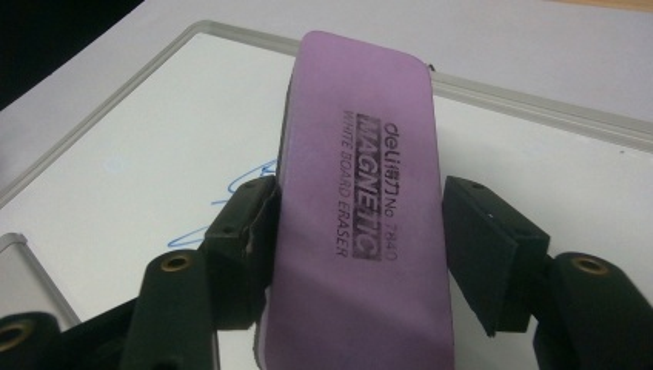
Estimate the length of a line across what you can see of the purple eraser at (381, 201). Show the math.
Physical span ≈ 4.5 cm
Edge pixels: (282, 201), (439, 201)
Span in the image = 439 − 282 = 157 px
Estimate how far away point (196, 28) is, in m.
0.342
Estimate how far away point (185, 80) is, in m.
0.299
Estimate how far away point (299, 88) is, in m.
0.105
